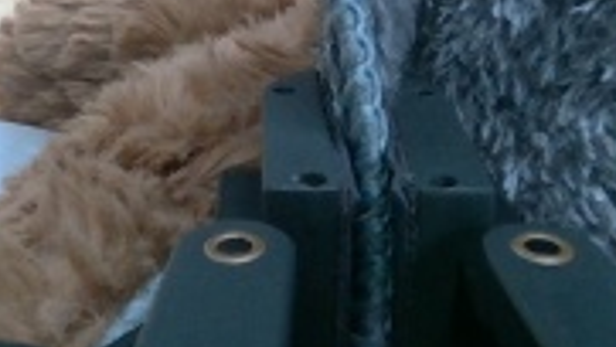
> Could you tell me how far apart point (x=270, y=141) and point (x=18, y=28) really are (cm)? Round it.
About 13 centimetres.
> How long would a straight line from point (x=348, y=93) to point (x=382, y=158) be (cm)? Round it.
About 1 centimetre.
> How much distance separates the camera from point (x=382, y=158) (cm)? Round it.
About 10 centimetres.
> In terms of distance to the camera, which is greater: point (x=18, y=28) or point (x=226, y=246)?
Point (x=18, y=28).
> How much distance separates the camera from point (x=393, y=178) (cm)? Round it.
About 9 centimetres.
> how far away is point (x=376, y=76) from the camera in this shot
[cm] Round it.
About 10 centimetres.
> From the viewpoint of this shot, is point (x=270, y=141) under 20 centimetres away?
Yes.
> Between point (x=376, y=76) and point (x=226, y=246), how far is it (cm)? Round it.
About 3 centimetres.
